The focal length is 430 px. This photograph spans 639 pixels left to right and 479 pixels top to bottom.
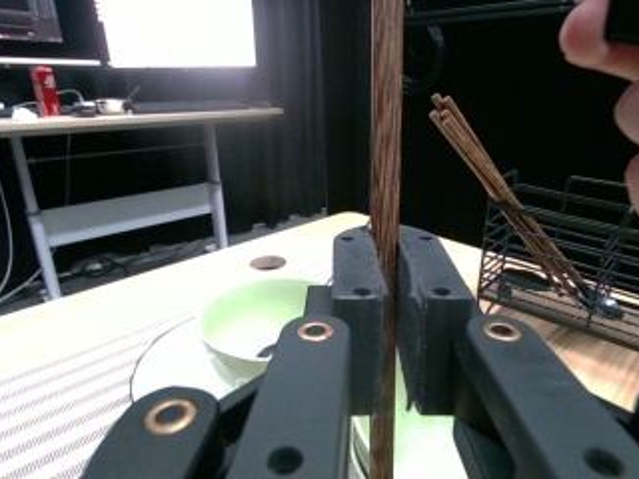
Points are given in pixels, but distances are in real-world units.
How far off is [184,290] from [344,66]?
122.5 cm

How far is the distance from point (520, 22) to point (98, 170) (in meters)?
1.752

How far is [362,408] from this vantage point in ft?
0.259

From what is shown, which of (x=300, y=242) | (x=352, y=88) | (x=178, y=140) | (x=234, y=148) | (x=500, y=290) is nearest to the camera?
(x=500, y=290)

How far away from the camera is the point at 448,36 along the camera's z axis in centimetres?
124.9

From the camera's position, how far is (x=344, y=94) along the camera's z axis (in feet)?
5.082

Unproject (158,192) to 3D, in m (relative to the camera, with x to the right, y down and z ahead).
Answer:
(-0.717, -0.210, 1.969)

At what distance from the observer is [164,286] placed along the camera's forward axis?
532 millimetres

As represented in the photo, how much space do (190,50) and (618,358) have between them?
1.865 meters

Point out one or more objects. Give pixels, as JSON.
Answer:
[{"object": "chopstick", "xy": [386, 120]}]

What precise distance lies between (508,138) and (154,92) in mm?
1618

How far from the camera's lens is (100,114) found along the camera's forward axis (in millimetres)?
1485

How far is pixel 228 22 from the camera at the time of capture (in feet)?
6.018

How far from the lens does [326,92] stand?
1518 millimetres

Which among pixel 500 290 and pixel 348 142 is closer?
pixel 500 290

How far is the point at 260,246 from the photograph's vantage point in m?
0.648

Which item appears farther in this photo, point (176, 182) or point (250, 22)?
point (176, 182)

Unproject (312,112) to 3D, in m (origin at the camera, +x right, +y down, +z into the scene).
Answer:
(-0.038, -0.758, 2.591)
